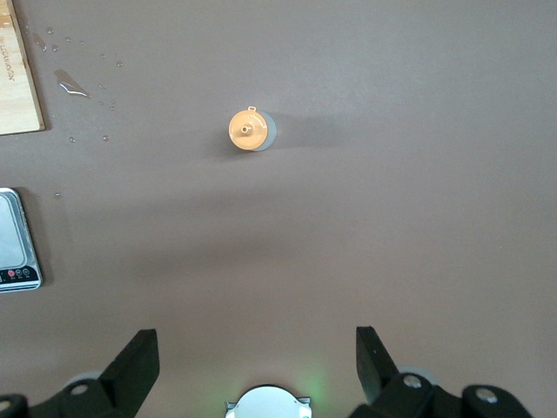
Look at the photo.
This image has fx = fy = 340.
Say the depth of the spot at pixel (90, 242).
660 millimeters
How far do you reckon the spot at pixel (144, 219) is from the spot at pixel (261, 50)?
377 millimeters
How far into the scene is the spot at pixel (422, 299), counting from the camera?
678 millimeters
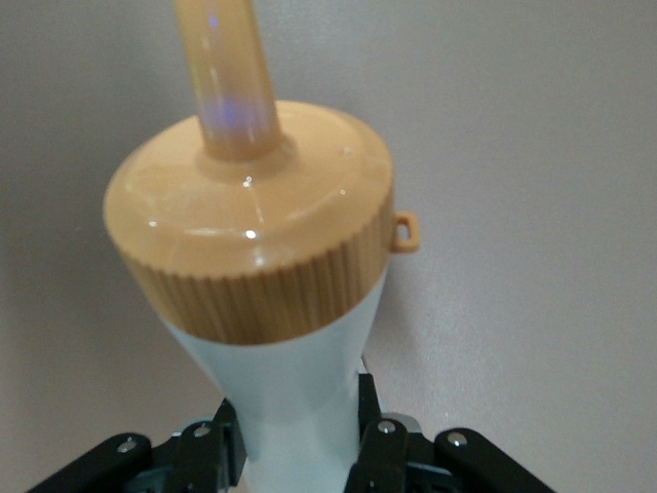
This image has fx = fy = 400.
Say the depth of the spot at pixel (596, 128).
230 millimeters
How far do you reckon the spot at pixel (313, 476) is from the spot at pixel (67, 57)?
294 millimeters
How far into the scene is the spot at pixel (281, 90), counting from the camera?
247 millimeters
